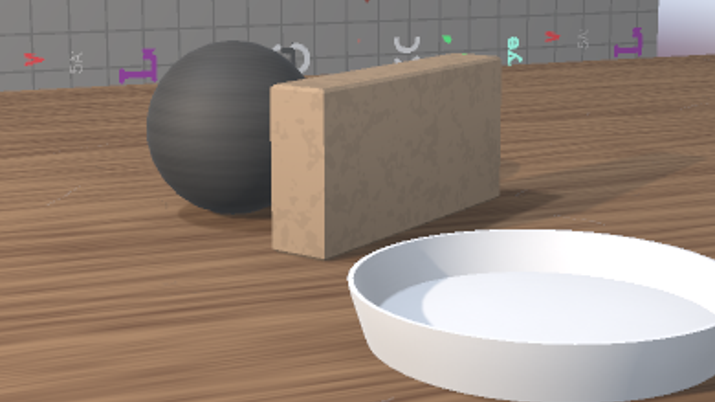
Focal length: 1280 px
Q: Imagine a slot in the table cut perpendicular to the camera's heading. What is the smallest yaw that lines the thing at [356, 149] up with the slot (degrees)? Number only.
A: 54
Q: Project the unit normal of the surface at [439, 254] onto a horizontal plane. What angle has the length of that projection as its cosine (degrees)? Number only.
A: 17
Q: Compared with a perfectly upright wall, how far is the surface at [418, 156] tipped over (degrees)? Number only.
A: 0
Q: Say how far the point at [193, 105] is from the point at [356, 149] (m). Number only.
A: 0.04
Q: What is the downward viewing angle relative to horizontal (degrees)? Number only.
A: 13
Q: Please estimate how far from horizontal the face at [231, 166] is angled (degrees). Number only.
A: 75
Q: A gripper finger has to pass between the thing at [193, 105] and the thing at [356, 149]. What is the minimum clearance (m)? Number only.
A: 0.01
